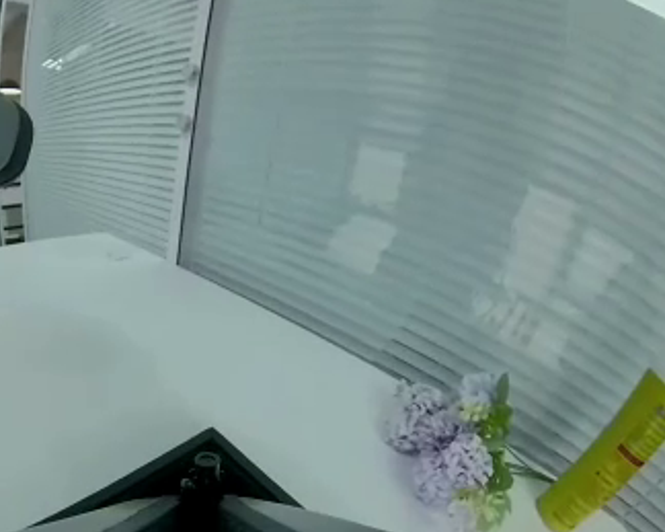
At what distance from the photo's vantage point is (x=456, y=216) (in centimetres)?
41.4

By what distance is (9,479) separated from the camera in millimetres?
105

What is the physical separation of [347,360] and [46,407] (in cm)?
39.1

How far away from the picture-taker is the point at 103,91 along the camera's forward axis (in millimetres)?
638

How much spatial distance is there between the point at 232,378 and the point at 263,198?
1.008 ft

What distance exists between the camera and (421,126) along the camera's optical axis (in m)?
0.416

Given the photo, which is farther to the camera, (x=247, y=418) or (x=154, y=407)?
(x=247, y=418)

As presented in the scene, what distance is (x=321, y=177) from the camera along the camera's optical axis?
47.6 cm

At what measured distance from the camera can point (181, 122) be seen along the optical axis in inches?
21.21

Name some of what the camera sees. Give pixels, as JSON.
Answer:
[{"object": "holder", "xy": [152, 481]}]

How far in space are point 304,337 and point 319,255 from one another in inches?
5.00

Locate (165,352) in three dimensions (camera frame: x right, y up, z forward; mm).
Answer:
(-195, -99, 322)

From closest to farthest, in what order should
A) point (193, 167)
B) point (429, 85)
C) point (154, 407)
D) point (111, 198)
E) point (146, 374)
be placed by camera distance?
point (154, 407), point (146, 374), point (429, 85), point (193, 167), point (111, 198)

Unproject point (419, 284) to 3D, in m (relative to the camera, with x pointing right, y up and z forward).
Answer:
(0.117, -0.022, 0.439)

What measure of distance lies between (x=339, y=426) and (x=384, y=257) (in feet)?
0.770

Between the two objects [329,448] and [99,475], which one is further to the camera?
[329,448]

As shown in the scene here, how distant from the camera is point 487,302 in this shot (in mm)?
408

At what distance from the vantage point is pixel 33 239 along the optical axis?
951 mm
